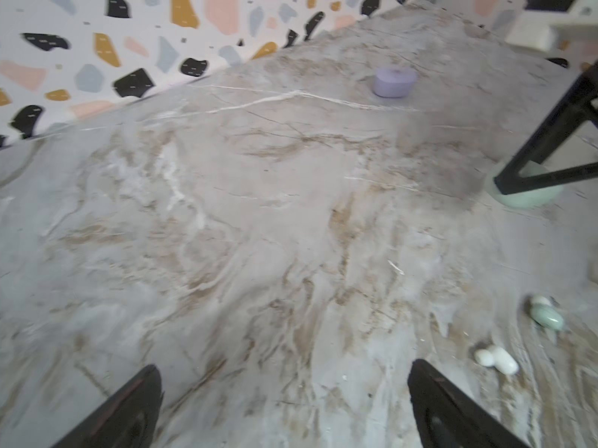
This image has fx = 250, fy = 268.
Determine whether the spot at column 145, row 326 or the spot at column 70, row 29 is closer to the camera.

The spot at column 145, row 326.

What is the distance between the camera and the spot at column 539, row 328?

~23.5 centimeters.

How far into the scene is the spot at column 429, row 425, counting from the camera?

~8.2 centimeters.

How far from the camera would you say the spot at column 212, row 217 is?

~27.6 centimeters.

How far is the spot at column 40, row 173 from where the picture was taken?

~29.5 centimeters.

How far does the camera sit from the spot at column 449, row 196?

~30.8 centimeters.

